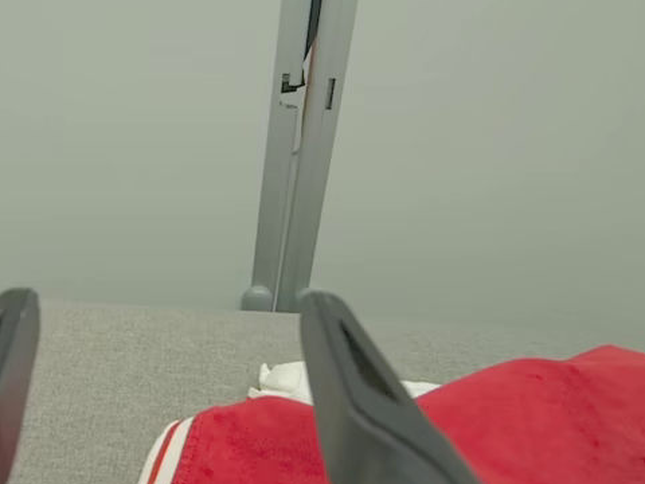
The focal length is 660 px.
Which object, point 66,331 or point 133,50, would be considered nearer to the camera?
point 66,331

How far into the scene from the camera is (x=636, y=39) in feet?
2.748

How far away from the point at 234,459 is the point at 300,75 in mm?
575

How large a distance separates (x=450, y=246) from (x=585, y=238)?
166 millimetres

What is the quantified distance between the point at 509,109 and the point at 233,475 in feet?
2.184

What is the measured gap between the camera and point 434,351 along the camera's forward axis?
1.618 ft

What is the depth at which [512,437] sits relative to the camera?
341mm

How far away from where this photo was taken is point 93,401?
1.169ft

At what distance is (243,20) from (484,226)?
1.273 ft

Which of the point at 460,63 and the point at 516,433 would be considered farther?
the point at 460,63

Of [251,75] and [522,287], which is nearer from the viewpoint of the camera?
[251,75]

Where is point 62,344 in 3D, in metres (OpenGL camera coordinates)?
(-0.170, -0.068, -0.411)

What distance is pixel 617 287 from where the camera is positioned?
959 mm

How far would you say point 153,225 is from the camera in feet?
2.594

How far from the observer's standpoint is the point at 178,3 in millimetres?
710

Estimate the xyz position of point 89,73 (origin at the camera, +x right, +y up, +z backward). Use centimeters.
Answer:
(-25.7, 19.2, -71.0)

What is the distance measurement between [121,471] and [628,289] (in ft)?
2.670

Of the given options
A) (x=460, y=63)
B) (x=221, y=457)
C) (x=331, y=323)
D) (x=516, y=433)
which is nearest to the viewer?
(x=331, y=323)

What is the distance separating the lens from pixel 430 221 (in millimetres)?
870

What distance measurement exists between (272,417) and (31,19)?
587mm

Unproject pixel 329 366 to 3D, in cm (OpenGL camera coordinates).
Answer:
(0.1, -1.7, -9.3)

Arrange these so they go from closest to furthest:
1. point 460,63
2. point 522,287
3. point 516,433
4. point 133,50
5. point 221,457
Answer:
1. point 221,457
2. point 516,433
3. point 133,50
4. point 460,63
5. point 522,287

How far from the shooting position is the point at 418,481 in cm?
7.6
